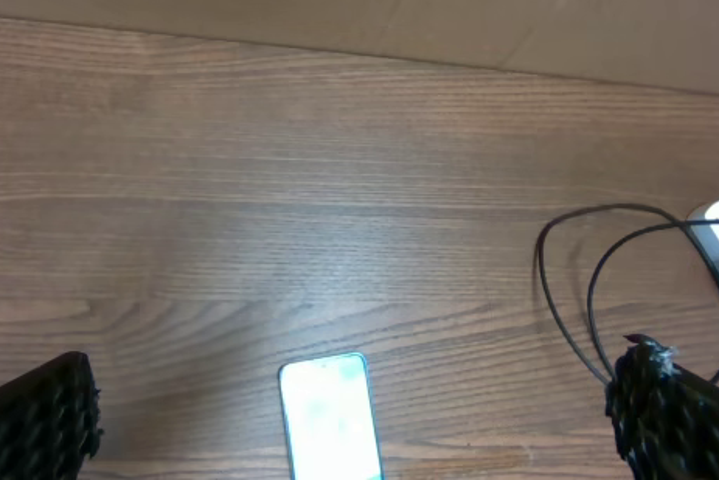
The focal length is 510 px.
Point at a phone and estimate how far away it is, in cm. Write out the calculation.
Location: (333, 443)
Endpoints: (286, 428), (373, 415)
Size in the image = √((373 − 286)² + (428 − 415)²) = 88 px
Actual size ≈ 7.4 cm
Depth = focal length × actual size ÷ size in the image = 510 × 7.4 ÷ 88 = 42.9 cm
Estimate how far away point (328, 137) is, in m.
0.500
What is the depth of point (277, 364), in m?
0.435
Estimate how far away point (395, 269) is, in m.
0.480
